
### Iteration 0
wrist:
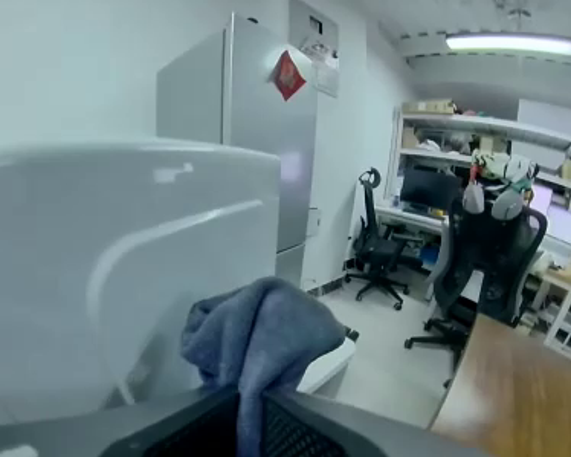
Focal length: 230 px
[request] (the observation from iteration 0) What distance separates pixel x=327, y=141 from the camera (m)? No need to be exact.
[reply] Roughly 1.6m
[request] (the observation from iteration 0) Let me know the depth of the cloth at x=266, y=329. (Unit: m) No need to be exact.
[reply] Roughly 0.1m

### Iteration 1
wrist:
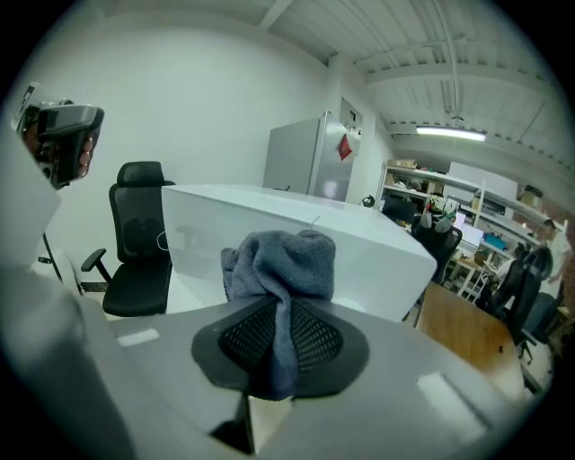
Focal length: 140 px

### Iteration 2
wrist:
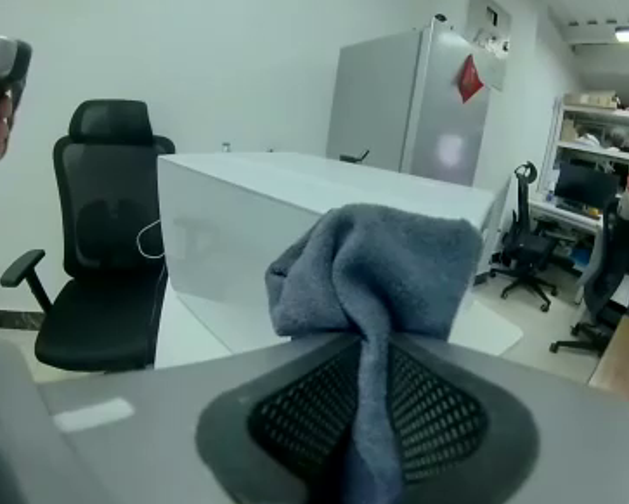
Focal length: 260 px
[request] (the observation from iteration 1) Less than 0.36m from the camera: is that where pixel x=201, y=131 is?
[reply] No
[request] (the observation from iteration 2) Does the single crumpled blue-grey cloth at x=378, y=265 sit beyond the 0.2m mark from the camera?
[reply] No
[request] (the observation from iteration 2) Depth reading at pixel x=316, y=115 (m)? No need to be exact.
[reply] Roughly 1.2m
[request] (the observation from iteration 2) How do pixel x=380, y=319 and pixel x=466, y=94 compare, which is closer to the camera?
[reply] Pixel x=380, y=319
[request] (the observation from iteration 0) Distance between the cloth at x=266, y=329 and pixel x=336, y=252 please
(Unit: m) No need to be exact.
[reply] Roughly 2.0m
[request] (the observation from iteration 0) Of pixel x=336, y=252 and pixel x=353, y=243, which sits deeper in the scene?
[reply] Pixel x=353, y=243
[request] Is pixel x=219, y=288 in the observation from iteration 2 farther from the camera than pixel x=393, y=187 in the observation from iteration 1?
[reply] No
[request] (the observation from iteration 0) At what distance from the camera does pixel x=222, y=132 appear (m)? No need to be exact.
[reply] Roughly 0.7m
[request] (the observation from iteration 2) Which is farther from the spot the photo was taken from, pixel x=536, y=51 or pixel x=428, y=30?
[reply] Pixel x=536, y=51
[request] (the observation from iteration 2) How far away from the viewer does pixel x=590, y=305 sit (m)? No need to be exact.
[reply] Roughly 1.0m
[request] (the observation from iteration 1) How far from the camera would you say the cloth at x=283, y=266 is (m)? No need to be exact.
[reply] Roughly 0.1m
